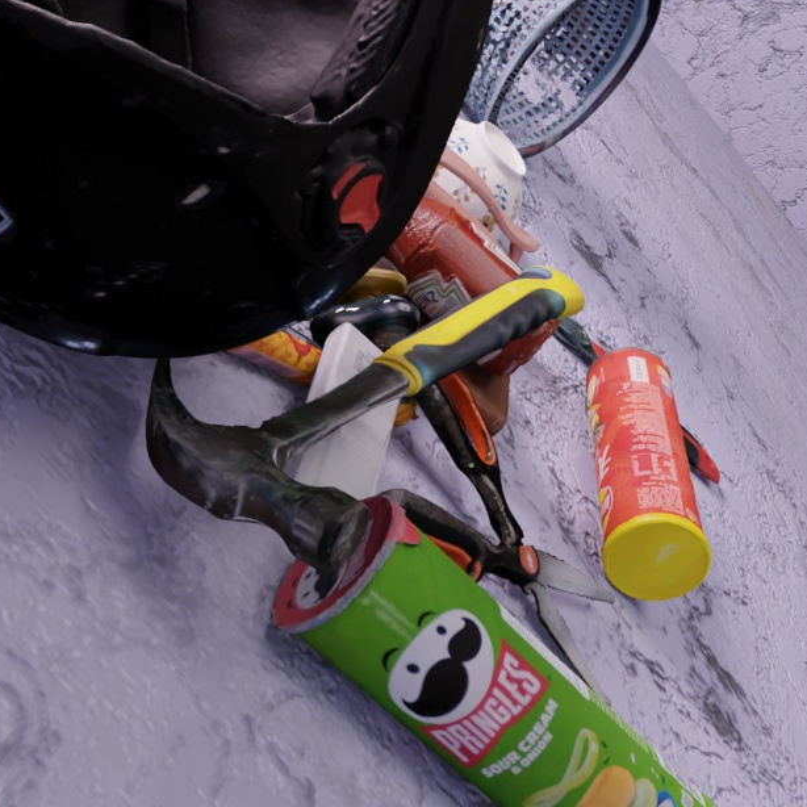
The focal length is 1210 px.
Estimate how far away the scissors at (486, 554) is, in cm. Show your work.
Edge pixels: (427, 387), (597, 690)
Real size across the view ≈ 19.6 cm
Size in pixels = √((597 − 427)² + (690 − 387)²) = 347 px
Depth = focal length × real size / size in pixels = 1210 × 19.6 / 347 = 68.3 cm
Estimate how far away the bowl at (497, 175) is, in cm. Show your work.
Edge pixels: (446, 147), (523, 192)
Real size across the view ≈ 7.4 cm
Size in pixels = √((523 − 446)² + (192 − 147)²) = 89 px
Depth = focal length × real size / size in pixels = 1210 × 7.4 / 89 = 100.6 cm
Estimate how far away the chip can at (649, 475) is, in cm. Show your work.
Edge pixels: (612, 351), (665, 600)
Real size across the view ≈ 18.6 cm
Size in pixels = √((665 − 612)² + (600 − 351)²) = 255 px
Depth = focal length × real size / size in pixels = 1210 × 18.6 / 255 = 88.3 cm
